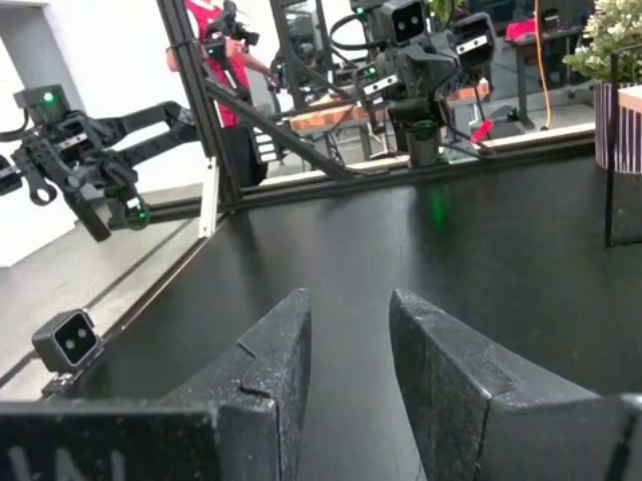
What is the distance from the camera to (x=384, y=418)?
0.941 feet

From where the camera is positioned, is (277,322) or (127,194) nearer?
(277,322)

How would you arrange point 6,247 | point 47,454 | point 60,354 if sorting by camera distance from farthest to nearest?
1. point 6,247
2. point 60,354
3. point 47,454

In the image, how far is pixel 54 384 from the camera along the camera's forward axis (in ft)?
1.30

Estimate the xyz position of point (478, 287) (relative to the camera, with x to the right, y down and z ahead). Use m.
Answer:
(0.145, 0.044, 0.402)

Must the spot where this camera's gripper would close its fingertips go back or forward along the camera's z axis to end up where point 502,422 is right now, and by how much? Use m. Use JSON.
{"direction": "back", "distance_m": 0.053}

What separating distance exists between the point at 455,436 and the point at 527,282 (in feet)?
1.18

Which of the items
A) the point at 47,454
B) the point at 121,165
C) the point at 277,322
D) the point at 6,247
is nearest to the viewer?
the point at 47,454

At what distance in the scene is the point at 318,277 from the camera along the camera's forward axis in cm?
49.1

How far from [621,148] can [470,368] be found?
62.7 centimetres

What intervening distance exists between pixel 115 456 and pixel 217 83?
30.42 inches

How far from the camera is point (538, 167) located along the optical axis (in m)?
0.64

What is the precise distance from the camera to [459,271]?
0.43 metres

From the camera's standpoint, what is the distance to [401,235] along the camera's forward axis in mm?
538

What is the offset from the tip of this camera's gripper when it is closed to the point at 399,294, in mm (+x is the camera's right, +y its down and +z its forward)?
(9, -5, -4)

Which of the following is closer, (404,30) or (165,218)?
(404,30)

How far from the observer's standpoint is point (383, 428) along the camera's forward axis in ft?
0.92

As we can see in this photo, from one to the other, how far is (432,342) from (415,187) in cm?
63.0

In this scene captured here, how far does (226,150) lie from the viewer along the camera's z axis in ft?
2.55

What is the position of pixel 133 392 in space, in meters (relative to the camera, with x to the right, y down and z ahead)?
(-0.160, 0.129, 0.369)

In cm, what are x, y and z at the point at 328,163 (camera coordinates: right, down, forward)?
(1.3, -13.4, 76.4)

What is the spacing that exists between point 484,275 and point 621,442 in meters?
0.40

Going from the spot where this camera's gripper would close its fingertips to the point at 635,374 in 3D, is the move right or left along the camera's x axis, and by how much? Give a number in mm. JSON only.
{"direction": "right", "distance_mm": 189}

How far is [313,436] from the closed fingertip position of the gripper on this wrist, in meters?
0.21

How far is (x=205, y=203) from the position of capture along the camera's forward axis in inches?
28.94

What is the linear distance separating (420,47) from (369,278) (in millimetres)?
289
